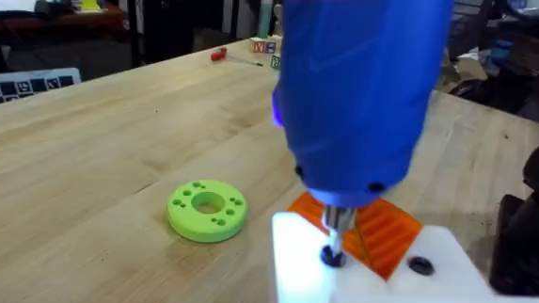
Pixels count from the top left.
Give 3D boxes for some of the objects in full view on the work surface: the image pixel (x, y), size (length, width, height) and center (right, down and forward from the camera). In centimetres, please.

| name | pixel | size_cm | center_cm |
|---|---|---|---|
| green round disc | [202, 211] | [8.6, 8.1, 2.1] | [-7.0, 7.0, 38.1] |

